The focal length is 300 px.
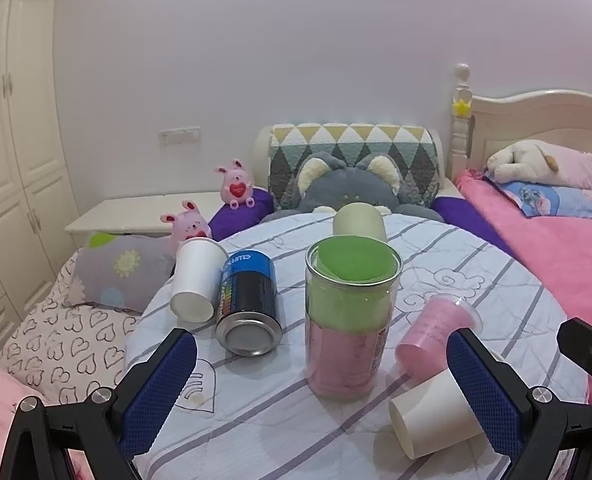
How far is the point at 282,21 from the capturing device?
1025 mm

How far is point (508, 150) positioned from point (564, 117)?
1.432 feet

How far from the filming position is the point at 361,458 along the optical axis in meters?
0.184

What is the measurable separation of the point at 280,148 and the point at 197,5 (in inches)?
32.10

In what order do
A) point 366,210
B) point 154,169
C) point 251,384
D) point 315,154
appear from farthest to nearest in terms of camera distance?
point 154,169
point 315,154
point 366,210
point 251,384

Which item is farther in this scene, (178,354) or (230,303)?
(230,303)

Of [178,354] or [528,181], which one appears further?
[528,181]

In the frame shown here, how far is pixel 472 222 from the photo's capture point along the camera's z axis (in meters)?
0.825

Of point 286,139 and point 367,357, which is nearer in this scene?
point 367,357

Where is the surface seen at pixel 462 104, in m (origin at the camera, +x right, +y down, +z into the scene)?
(0.669, -0.562, 1.014)

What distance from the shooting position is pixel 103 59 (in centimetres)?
116.3

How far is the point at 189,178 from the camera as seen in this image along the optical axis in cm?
145.0

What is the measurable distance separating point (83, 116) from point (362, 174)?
62.30 inches

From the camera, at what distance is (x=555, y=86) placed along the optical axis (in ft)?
2.982

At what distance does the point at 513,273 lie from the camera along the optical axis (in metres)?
0.363

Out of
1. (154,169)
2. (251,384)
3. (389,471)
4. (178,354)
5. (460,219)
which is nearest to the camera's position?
(178,354)

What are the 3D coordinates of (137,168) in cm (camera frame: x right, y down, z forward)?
(-86.6, -38.7, 146.2)

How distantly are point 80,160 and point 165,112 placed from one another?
0.725 m

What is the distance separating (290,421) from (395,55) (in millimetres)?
1284

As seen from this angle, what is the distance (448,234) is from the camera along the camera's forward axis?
18.65 inches

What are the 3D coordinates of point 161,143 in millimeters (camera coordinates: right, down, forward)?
(-683, -484, 1374)

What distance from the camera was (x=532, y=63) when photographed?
0.890 m

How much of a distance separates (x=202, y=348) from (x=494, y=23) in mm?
1522
